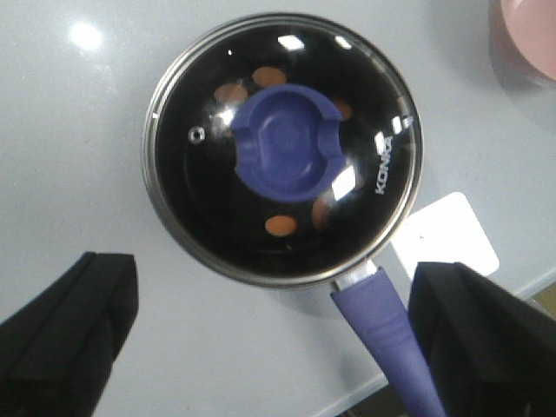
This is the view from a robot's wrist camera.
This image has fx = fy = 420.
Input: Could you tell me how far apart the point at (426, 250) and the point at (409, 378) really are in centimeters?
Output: 12.3
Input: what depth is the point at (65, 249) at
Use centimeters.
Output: 34.2
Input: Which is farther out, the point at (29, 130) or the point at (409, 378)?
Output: point at (29, 130)
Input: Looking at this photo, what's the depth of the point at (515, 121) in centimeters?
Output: 36.1
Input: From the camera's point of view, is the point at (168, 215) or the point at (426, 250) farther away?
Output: point at (426, 250)
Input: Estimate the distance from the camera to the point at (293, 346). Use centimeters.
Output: 34.8
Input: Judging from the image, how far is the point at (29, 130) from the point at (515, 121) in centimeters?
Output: 39.9
